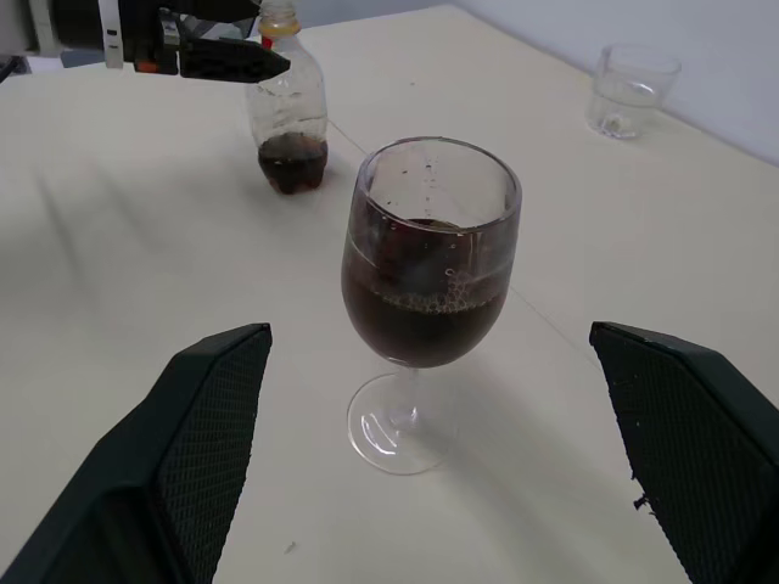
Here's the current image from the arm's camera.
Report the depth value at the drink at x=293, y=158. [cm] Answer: 42.8 cm
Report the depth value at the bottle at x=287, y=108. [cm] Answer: 40.0 cm
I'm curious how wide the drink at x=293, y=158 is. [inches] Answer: 2.3 in
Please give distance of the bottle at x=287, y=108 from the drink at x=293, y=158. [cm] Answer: 4.4 cm
